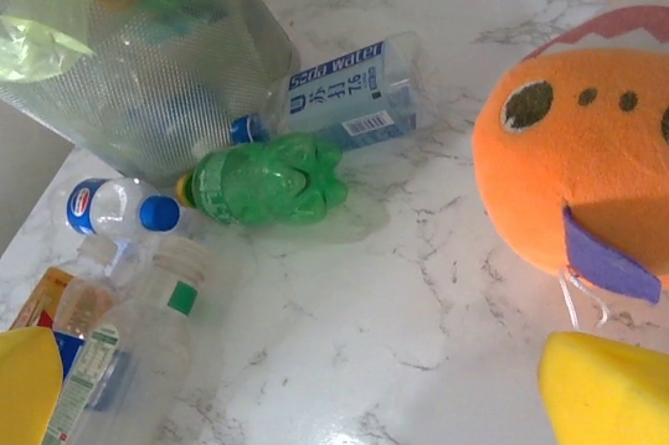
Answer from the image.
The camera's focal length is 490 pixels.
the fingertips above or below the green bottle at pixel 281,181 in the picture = below
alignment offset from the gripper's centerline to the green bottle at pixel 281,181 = 1.2 centimeters to the left, 6.4 centimeters down
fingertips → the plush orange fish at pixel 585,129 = 13.8 centimeters
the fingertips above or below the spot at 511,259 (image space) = below
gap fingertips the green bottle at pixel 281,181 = 21.6 centimeters
